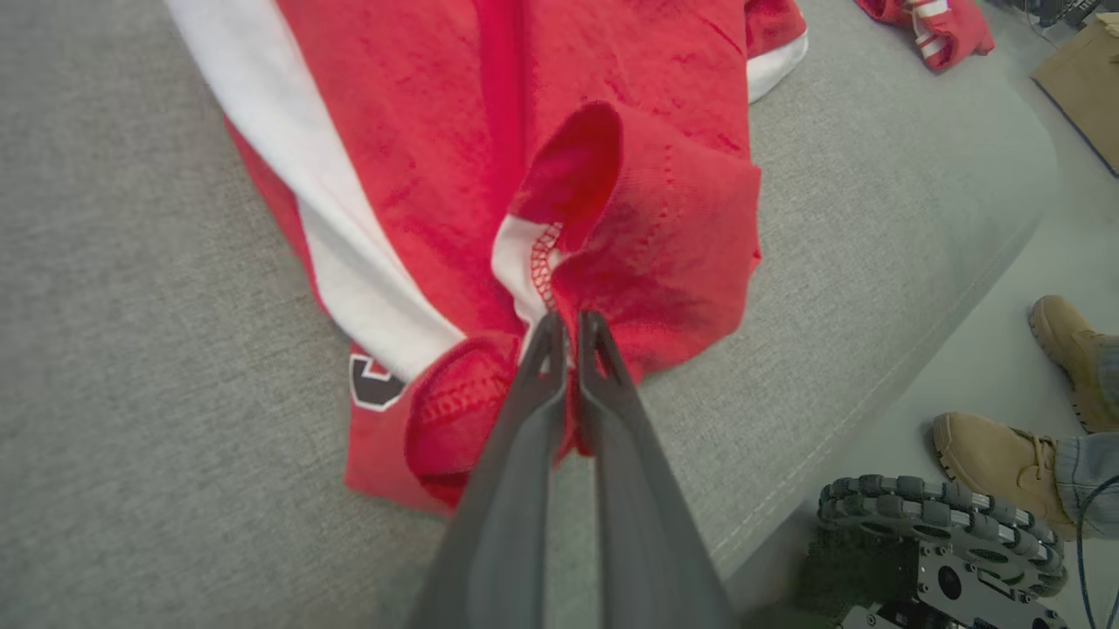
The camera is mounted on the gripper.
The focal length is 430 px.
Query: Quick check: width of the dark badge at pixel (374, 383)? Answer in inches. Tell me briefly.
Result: The dark badge at pixel (374, 383) has a width of 0.5 in.
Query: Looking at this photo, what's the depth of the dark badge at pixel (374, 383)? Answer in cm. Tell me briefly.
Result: The range from the camera to the dark badge at pixel (374, 383) is 10.1 cm.
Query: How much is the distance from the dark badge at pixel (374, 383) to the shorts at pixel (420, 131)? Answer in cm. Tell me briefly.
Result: The dark badge at pixel (374, 383) and the shorts at pixel (420, 131) are 6.7 cm apart.
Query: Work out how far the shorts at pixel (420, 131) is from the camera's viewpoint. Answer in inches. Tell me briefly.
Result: The camera is separated from the shorts at pixel (420, 131) by 4.4 in.
